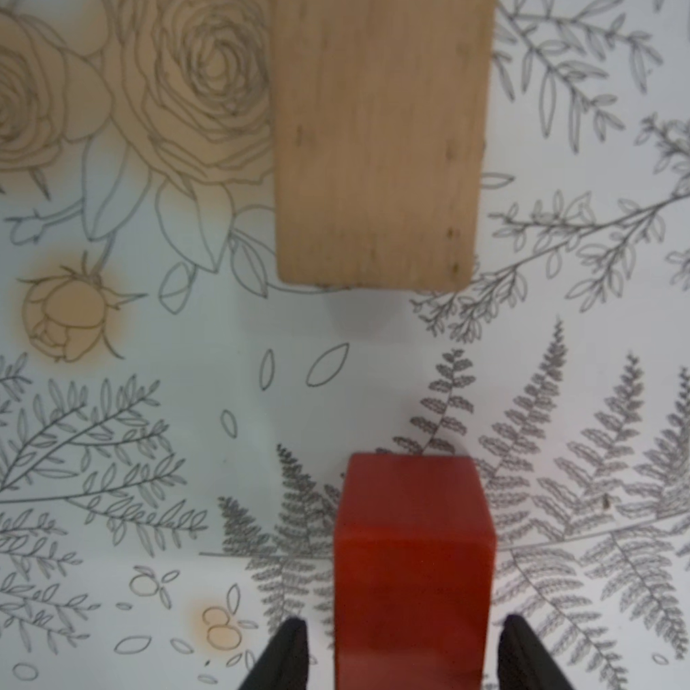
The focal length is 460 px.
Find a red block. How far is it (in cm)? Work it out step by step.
Location: (414, 526)
Opposite edges: (334, 618), (487, 620)
Apparent span = sqrt((487 - 334)^2 + (620 - 618)^2) = 153 px
True span ≈ 2.8 cm
Distance from the camera = focal length * true span / apparent span = 460 * 2.8 / 153 = 8.4 cm
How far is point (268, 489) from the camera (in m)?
0.110
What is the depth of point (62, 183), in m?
0.091
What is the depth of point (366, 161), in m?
0.063
